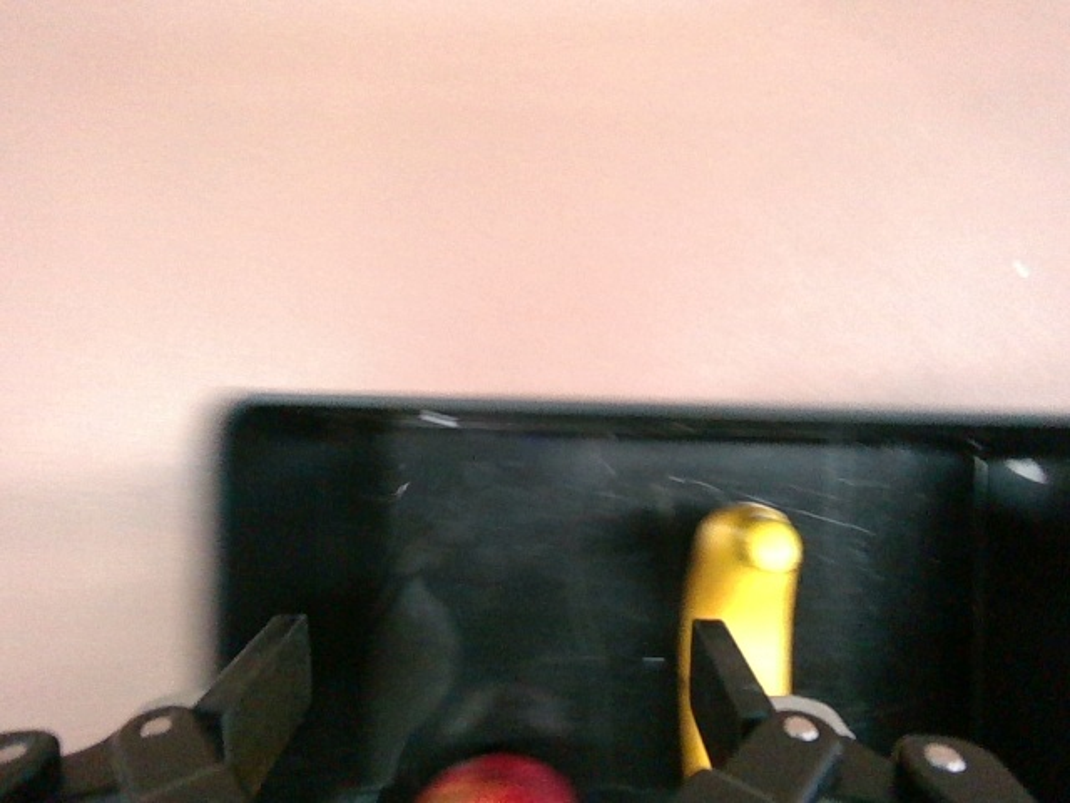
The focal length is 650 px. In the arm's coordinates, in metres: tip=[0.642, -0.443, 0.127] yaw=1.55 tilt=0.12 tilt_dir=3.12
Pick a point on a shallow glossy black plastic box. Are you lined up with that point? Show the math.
Shallow glossy black plastic box: at (552, 504)
Spot straight below the gripper: (518, 556)
Gap right in the image ≈ 0.016 m
Gap up in the image ≈ 0.023 m
Image right, in the arm's axes = (cos(yaw), sin(yaw)) = (cos(1.55), sin(1.55)) = (0.021, 1.000)
Image up, in the arm's axes = (-sin(yaw), cos(yaw)) = (-1.000, 0.021)
Move = gap right · image right + gap up · image up = 0.016 · (0.021, 1.000) + 0.023 · (-1.000, 0.021) = (-0.023, 0.016) m
New position = tip + move = (0.642, -0.443) + (-0.023, 0.016) = (0.619, -0.427) m
Distance to move = √((-0.023)² + 0.016²) = 0.028 m
Lined up (within 0.02 m)? 0.028 ≥ 0.02, so no
